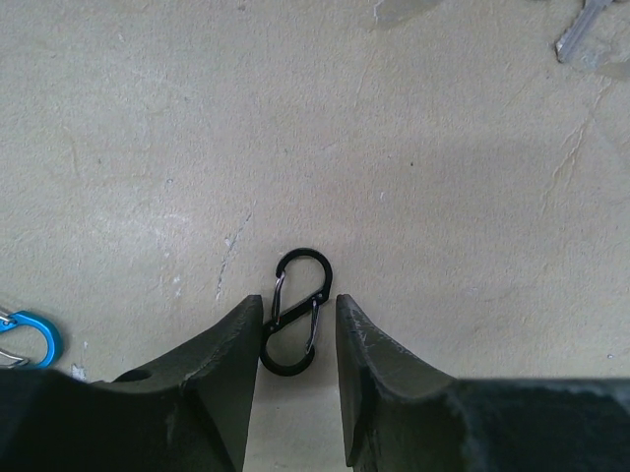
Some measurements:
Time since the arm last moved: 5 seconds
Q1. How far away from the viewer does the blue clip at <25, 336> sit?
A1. 0.15 m

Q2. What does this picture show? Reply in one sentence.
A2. A black gripper is positioned near a black S-shaped clip on a scuffed, pale surface, with part of a blue clip at the left edge and a grey object at the top right.

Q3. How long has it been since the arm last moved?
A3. 5 seconds

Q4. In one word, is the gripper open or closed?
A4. Open

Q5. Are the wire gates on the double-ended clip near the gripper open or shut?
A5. The wire gates on the clip appear to be shut.

